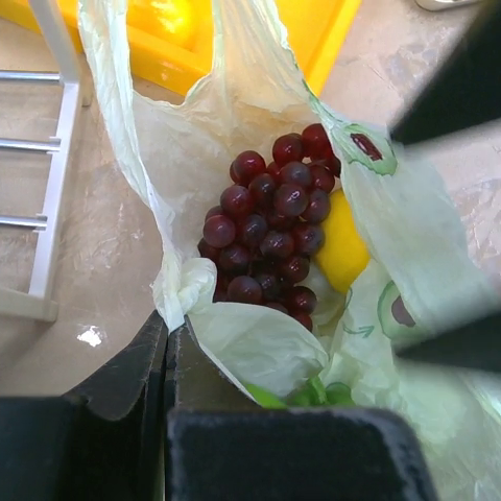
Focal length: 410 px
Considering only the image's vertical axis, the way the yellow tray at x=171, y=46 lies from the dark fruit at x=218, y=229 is up.
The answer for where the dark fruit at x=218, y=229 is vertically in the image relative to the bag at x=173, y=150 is down.
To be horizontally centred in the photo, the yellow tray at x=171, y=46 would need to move right.
